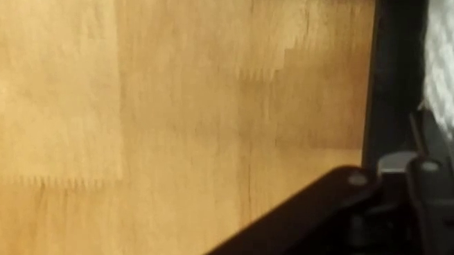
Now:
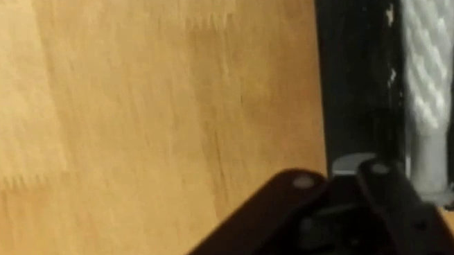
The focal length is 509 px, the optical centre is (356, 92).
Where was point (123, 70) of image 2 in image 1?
[182, 104]
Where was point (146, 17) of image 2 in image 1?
[208, 64]
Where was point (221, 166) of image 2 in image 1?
[250, 192]
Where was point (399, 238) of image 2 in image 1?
on the gripper
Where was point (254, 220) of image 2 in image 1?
on the gripper
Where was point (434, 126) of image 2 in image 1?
moved
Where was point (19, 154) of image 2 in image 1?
[84, 160]
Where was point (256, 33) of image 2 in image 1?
[297, 88]
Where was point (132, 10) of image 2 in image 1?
[197, 56]
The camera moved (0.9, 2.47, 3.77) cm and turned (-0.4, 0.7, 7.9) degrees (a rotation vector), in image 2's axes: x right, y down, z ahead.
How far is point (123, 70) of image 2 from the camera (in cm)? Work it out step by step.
In image 1: (182, 104)
Lens distortion: small
Without the rotation = (182, 104) rotated by (0.4, -0.7, -7.9) degrees = (178, 125)
Shift in x = 178 - 123 = 55 px
Pixels from centre = 178 - 356 = -178 px
Depth = (focal length × move right - pixels from centre × move ahead) / shift = (509 × 0.9 - (-178) × 3.77) / 55 = (458.1 - (-671.06)) / 55 = 1129.16 / 55 = 20.5 cm
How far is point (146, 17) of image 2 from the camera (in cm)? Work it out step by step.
In image 1: (208, 64)
Lens distortion: small
Without the rotation = (208, 64) rotated by (0.4, -0.7, -7.9) degrees = (199, 81)
Shift in y = 81 - 17 = 64 px
Pixels from centre = 81 - 92 = -11 px
Depth = (focal length × move down - pixels from centre × move ahead) / shift = (509 × 2.47 - (-11) × 3.77) / 64 = (1257.23 - (-41.47)) / 64 = 1298.7 / 64 = 20.3 cm
